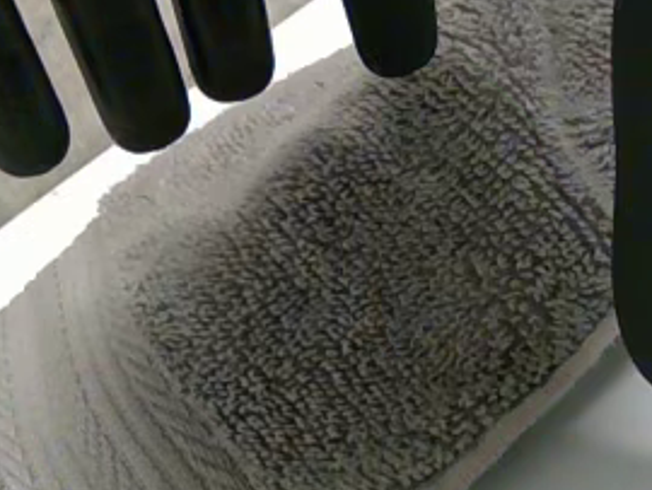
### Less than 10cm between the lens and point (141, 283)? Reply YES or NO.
NO

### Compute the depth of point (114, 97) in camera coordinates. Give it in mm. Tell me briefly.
The estimated depth of point (114, 97) from the camera is 142mm.

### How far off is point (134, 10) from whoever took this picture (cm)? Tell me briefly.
The camera is separated from point (134, 10) by 13.7cm.

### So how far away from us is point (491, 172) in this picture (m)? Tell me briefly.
Along the camera's viewing axis, point (491, 172) is 0.169m out.

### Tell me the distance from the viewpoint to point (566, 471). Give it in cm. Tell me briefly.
The z-distance from the camera to point (566, 471) is 14.6cm.

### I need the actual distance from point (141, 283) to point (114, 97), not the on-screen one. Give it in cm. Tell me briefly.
Measured in 3D, the distance from point (141, 283) to point (114, 97) is 5.7cm.

